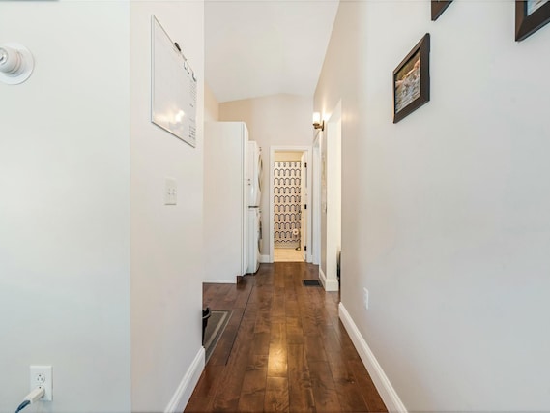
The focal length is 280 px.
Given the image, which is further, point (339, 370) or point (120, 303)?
point (339, 370)

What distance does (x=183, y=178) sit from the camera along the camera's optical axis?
1.39 metres

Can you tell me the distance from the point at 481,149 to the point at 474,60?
0.27m

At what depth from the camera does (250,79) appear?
14.1ft

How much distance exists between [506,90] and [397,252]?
2.71 ft

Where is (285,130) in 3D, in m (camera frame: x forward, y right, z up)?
(4.92, 0.19, 1.33)

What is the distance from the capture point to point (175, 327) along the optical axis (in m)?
1.31

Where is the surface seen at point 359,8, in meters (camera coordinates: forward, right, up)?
(2.00, 0.60, 1.41)

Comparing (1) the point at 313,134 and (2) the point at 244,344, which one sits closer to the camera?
(2) the point at 244,344

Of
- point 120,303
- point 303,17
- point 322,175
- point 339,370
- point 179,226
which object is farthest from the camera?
point 322,175

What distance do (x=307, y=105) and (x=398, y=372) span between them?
4.42 meters

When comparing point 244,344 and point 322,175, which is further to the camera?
point 322,175

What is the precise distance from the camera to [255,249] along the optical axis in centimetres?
411

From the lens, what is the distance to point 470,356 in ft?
2.66

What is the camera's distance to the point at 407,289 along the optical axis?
1.23 meters

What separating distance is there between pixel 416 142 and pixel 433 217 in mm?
334

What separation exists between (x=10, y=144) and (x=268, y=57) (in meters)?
3.35

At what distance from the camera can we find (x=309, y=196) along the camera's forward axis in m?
4.91

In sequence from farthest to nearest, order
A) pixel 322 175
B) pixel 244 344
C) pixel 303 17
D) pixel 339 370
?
pixel 322 175
pixel 303 17
pixel 244 344
pixel 339 370

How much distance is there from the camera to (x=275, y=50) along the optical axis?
3.54m

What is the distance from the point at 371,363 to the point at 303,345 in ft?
1.70

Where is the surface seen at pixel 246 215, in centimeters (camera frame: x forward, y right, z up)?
(389, -38, -12)

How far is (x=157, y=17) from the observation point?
1091mm
